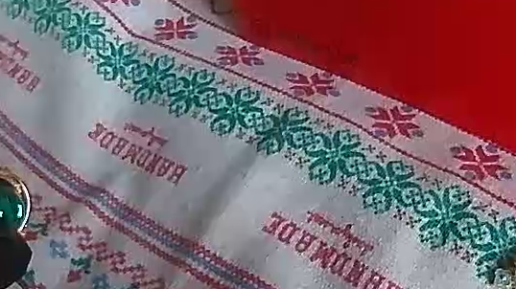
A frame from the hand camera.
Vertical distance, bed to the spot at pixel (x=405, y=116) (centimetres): 0.0
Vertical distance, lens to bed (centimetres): 13.6
